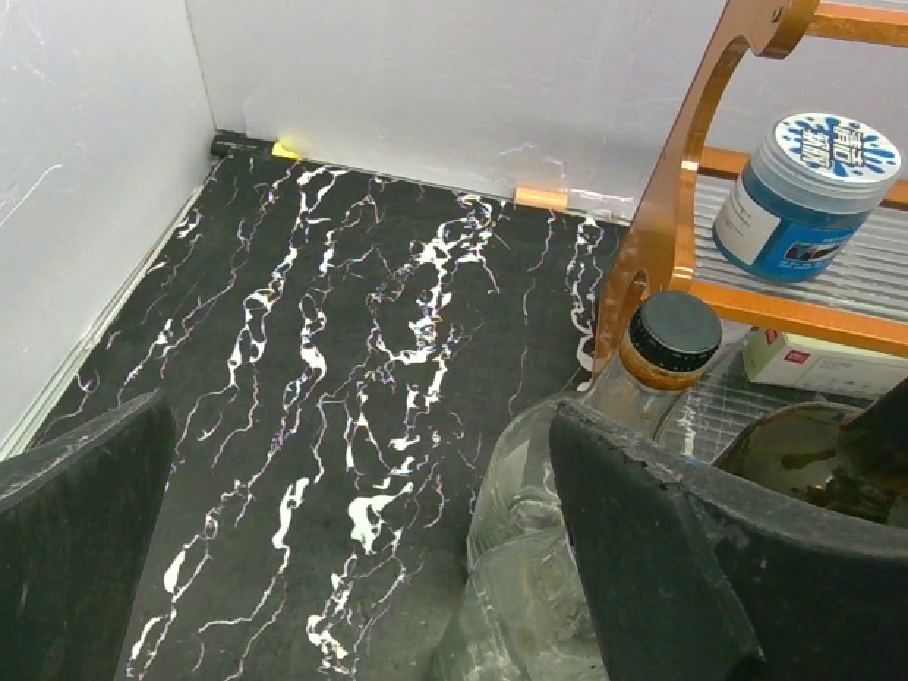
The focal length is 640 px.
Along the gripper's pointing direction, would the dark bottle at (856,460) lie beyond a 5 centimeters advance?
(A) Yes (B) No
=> (B) No
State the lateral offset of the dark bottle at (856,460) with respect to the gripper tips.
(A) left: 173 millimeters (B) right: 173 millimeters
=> (B) right: 173 millimeters
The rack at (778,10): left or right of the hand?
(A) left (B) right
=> (B) right
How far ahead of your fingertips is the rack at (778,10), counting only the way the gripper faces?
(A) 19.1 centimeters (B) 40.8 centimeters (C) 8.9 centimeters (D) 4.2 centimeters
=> (A) 19.1 centimeters
